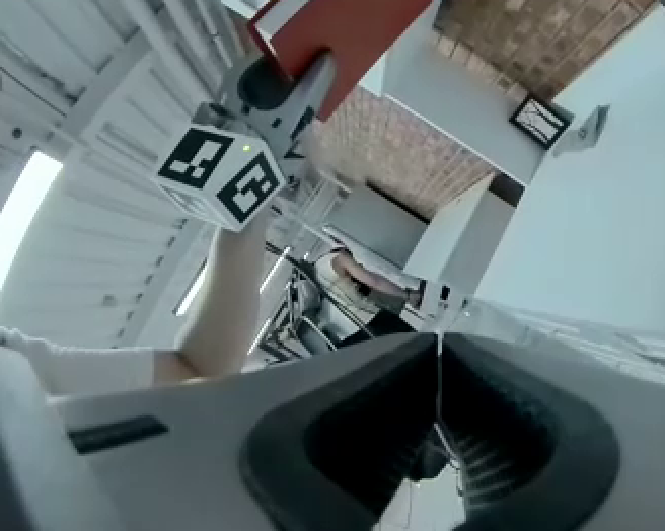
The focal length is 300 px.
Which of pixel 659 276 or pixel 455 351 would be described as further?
pixel 659 276

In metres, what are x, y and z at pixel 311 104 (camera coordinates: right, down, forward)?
(-0.028, -0.150, 0.275)

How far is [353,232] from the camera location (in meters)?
2.942

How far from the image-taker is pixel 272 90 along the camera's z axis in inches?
11.51

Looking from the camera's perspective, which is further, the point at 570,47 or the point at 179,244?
the point at 179,244

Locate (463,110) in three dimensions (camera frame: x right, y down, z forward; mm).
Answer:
(357, -443, 745)

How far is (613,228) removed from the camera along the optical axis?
325mm

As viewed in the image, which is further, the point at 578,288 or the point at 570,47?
the point at 570,47

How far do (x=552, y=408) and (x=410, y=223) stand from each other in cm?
293.5

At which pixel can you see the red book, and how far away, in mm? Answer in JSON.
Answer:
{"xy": [361, 3], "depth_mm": 240}

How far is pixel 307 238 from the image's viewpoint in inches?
198.14

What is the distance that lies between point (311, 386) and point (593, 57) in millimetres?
918

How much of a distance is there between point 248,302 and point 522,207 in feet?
2.316

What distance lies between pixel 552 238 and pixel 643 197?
0.224 metres

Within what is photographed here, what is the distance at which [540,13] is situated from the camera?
0.463 meters

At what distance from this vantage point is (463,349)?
0.099 meters

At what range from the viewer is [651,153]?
27.2cm

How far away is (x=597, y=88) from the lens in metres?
0.465
